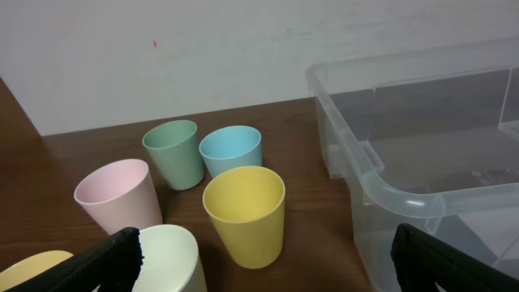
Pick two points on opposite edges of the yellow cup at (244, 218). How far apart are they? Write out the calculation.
True span: about 10.1 cm
Edges: (244, 166), (244, 267)
Span in the image = 267 - 166 = 101 px
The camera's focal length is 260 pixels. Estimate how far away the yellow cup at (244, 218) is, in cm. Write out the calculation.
Depth = focal length * true span / span in the image = 260 * 10.1 / 101 = 26.0 cm
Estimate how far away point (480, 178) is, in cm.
31.9
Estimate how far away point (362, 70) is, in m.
0.357
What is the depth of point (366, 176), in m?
0.170
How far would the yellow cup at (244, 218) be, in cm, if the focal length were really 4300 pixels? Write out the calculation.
Depth = focal length * true span / span in the image = 4300 * 10.1 / 101 = 430.0 cm
